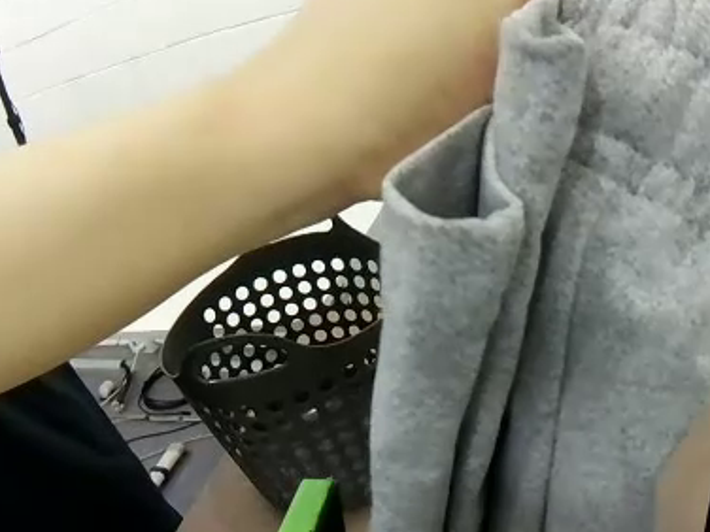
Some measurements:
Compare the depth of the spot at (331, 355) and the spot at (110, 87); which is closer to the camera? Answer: spot at (331, 355)
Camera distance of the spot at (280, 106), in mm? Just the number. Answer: 182
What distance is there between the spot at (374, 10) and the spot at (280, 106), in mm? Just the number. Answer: 37
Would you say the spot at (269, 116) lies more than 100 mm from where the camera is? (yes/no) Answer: yes
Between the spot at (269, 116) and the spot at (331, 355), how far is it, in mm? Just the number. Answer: 376
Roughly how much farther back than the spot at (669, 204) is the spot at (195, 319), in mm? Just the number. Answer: 549
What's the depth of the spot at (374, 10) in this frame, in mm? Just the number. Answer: 176
